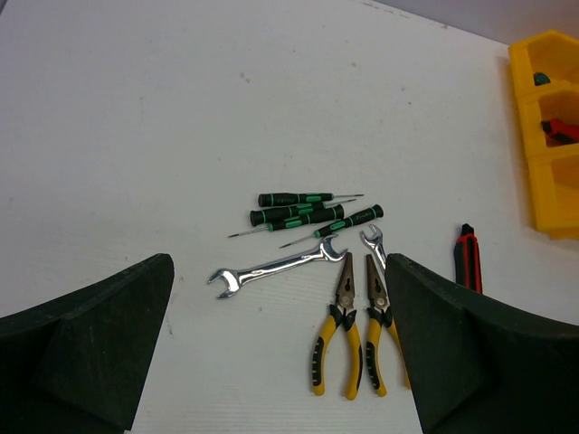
Which way, right or left, should a helper shove the wrench at x=236, y=278, as seen by the camera, so the gap between it and the gripper grows?
left

If the aim is to nudge the pliers at x=338, y=316 so it ends up nearer the wrench at x=236, y=278, should the gripper contact the pliers at x=338, y=316 on its right or left side from the camera's perspective?
right

If the photo were rotated 90 degrees clockwise, which would be further left: the stubby green screwdriver at x=373, y=212 or the wrench at x=236, y=278?
the wrench

In a Cartesian frame with y pointing up over the image, would subtracting the y of the pliers at x=338, y=316 from the y of the stubby green screwdriver at x=373, y=212 give a negative or positive number?
positive

